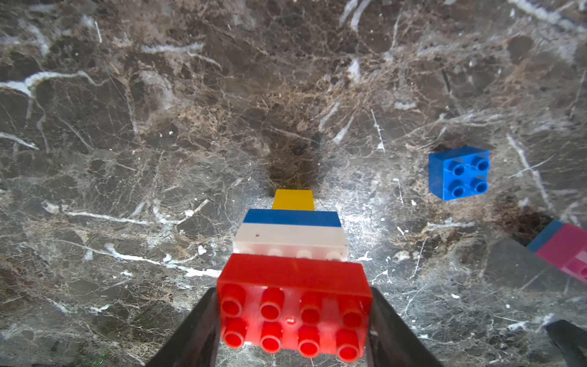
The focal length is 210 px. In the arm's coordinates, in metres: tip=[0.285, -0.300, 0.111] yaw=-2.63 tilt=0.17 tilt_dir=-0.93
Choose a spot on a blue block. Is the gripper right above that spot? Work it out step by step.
Blue block: at (457, 167)
Where the gripper would land: (291, 301)
Offset right in the picture ~ 0.120 m
Offset up in the picture ~ 0.043 m
Picture right, in the arm's axes = (cos(yaw), sin(yaw)) = (cos(-2.63), sin(-2.63)) = (-0.872, -0.490)
Picture up, in the arm's axes = (-sin(yaw), cos(yaw)) = (0.490, -0.872)
Move = offset right * picture right + offset up * picture up = 0.120 * (-0.872, -0.490) + 0.043 * (0.490, -0.872) = (-0.084, -0.096) m
Goal = tip + move = (0.285, -0.300) + (-0.084, -0.096) = (0.201, -0.396) m
Length of the move = sqrt((-0.084)**2 + (-0.096)**2) = 0.128 m
Lined up (within 0.02 m)? 0.128 >= 0.02, so no
